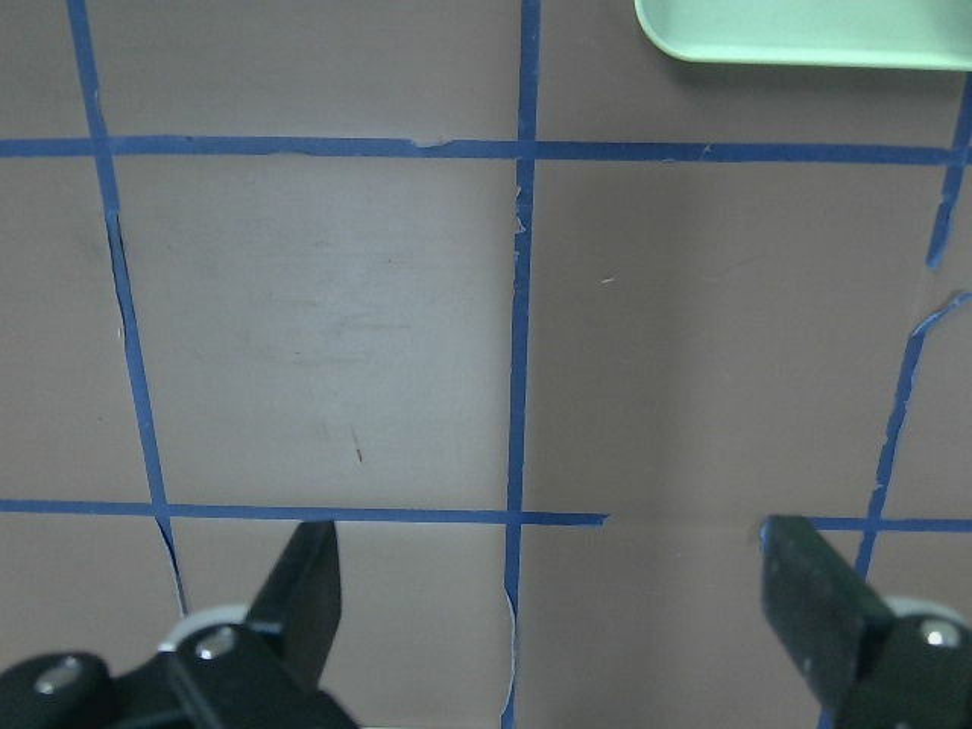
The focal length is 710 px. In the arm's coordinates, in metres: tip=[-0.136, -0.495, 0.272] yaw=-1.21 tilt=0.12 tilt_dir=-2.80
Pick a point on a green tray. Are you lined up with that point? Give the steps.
Green tray: pixel (883, 34)
Spot straight below the gripper: (528, 276)
Error right in the image ≈ 0.188 m
Error up in the image ≈ 0.126 m
Image right, in the arm's axes = (cos(yaw), sin(yaw)) = (cos(-1.21), sin(-1.21)) = (0.353, -0.936)
Image up, in the arm's axes = (-sin(yaw), cos(yaw)) = (0.936, 0.353)
Move = error right × image right + error up × image up = 0.188 × (0.353, -0.936) + 0.126 × (0.936, 0.353) = (0.184, -0.131) m
New position = tip + move = (-0.136, -0.495) + (0.184, -0.131) = (0.048, -0.626) m
Length of the move = √(0.184² + (-0.131)²) = 0.226 m
Lined up (within 0.02 m)? 0.226 ≥ 0.02, so no
